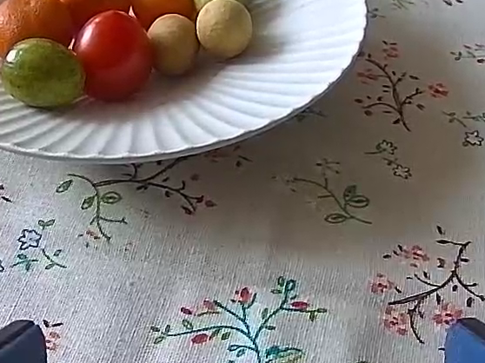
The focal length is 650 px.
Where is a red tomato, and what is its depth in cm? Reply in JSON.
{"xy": [113, 43], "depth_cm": 25.3}
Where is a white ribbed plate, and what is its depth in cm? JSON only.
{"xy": [294, 72], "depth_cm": 25.6}
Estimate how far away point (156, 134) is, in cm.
23.1
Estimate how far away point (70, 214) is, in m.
0.238
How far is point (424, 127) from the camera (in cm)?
28.2
